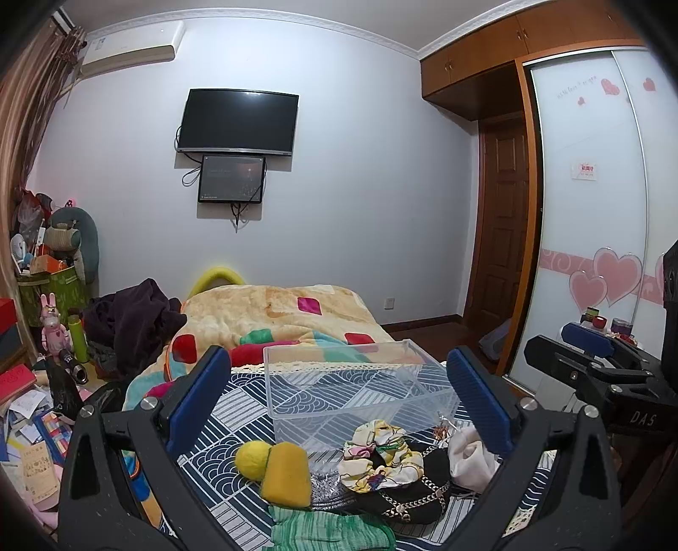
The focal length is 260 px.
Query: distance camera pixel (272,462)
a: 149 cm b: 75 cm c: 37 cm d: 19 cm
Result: d
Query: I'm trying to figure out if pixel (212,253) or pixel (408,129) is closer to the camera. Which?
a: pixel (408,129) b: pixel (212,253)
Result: b
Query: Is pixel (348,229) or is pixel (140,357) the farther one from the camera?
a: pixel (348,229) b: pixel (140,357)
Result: a
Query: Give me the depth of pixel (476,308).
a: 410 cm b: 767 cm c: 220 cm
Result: c
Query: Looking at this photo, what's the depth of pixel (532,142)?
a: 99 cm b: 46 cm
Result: a
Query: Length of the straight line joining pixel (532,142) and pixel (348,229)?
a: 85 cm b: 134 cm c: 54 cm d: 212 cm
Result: b
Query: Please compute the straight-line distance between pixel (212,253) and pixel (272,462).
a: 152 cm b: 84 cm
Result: a
